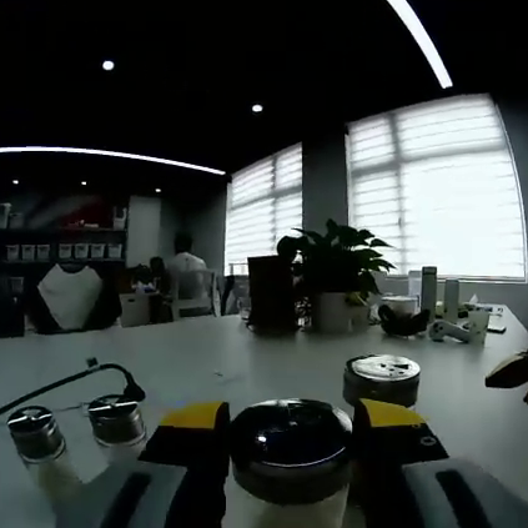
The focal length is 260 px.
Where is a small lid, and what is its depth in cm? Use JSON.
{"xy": [290, 443], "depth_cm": 8.5}
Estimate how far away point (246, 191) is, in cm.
396.9
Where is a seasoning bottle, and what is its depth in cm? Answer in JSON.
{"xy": [115, 416], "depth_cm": 13.6}
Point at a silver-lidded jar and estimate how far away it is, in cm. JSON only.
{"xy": [387, 378], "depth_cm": 14.7}
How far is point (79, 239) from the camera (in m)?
3.44
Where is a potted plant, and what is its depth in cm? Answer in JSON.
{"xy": [333, 262], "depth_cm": 81.9}
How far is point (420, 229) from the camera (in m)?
2.17
